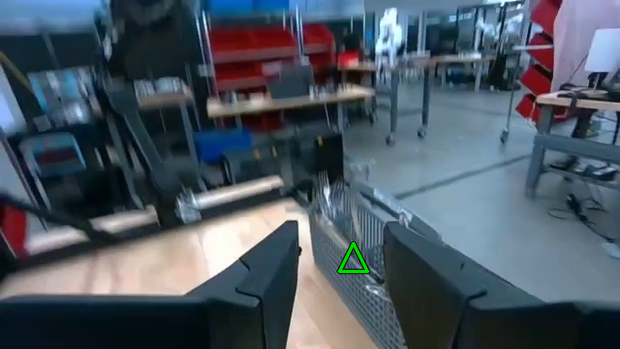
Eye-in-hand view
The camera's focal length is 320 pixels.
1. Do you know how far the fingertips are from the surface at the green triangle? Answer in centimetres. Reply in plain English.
Measured from the fingertips, the surface at the green triangle is 41.9 cm away.
